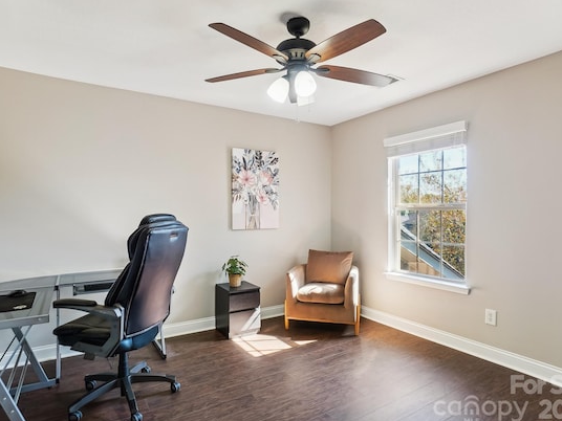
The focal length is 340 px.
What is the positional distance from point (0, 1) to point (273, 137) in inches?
107

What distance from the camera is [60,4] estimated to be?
1.93m

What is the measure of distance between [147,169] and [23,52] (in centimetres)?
128

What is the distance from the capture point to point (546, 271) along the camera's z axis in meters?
2.55

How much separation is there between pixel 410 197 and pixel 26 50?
3.66 metres

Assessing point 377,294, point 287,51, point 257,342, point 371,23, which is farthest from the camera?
point 377,294

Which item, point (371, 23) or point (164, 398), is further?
point (164, 398)

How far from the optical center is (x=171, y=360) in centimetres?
291

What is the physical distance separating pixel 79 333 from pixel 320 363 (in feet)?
6.02

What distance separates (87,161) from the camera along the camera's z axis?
3.09 metres

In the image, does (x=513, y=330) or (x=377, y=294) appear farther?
(x=377, y=294)

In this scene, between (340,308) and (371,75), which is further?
(340,308)

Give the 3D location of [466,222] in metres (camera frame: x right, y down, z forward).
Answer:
(1.72, 0.11, 3.10)

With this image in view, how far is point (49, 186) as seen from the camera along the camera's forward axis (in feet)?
9.63

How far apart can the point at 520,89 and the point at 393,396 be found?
101 inches

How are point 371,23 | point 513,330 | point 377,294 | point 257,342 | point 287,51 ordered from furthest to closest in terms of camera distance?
point 377,294 > point 257,342 > point 513,330 > point 287,51 > point 371,23

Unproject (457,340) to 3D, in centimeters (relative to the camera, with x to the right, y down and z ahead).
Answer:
(165, 122, 311)

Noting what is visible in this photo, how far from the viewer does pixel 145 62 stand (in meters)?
2.66

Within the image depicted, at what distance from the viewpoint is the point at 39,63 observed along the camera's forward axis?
8.82 ft

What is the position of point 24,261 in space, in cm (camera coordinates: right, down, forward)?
(-216, 43, 283)

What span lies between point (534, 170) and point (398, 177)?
136 cm

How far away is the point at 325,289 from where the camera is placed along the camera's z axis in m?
3.59

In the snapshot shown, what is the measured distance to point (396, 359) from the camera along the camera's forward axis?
2.90m
